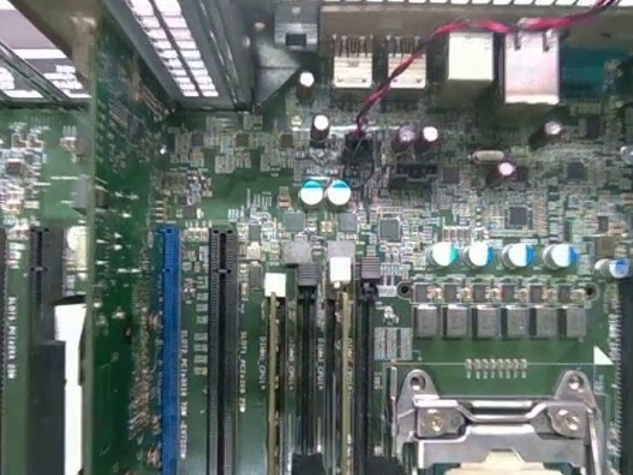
From the viewpoint of this photo, the green motherboard at x=482, y=187 is 201 millimeters away.
Of the ram at x=339, y=386 and the spot at x=52, y=455, nearest the camera position is the spot at x=52, y=455.
From where the picture was taken, the spot at x=26, y=7 is about 126 millimeters away.
The range from the camera to the spot at x=543, y=246 is 200 millimeters.
The depth of the spot at x=212, y=50 is 151 millimeters.
The Euclidean distance from the green motherboard at x=482, y=187 to the ram at x=339, y=386 measures 86 millimeters.
